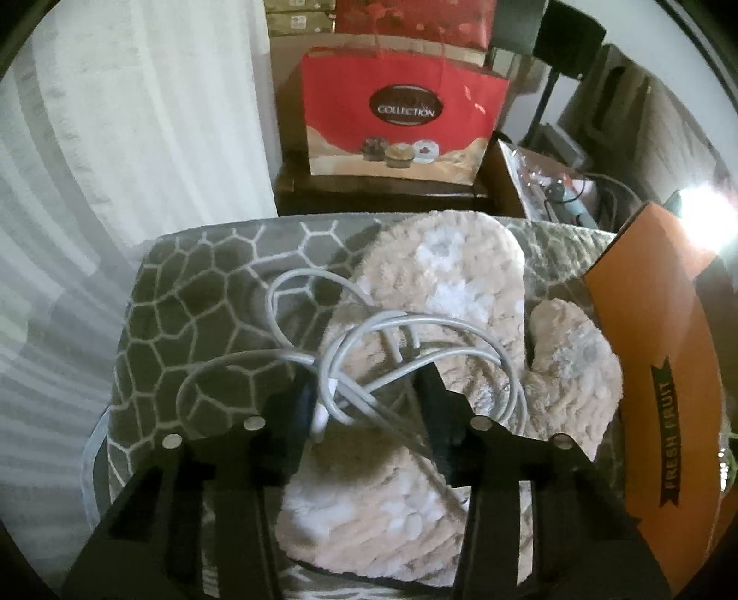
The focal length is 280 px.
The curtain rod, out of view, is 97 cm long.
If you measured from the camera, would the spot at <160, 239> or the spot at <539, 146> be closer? Looks like the spot at <160, 239>.
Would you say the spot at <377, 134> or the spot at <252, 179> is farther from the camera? The spot at <377, 134>, I'd say.
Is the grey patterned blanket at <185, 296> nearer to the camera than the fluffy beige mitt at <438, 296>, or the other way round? The nearer one is the fluffy beige mitt.
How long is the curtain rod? 97 cm
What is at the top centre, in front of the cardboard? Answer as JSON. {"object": "red paper gift bag"}
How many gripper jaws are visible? Two
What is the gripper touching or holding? A pale grey cable
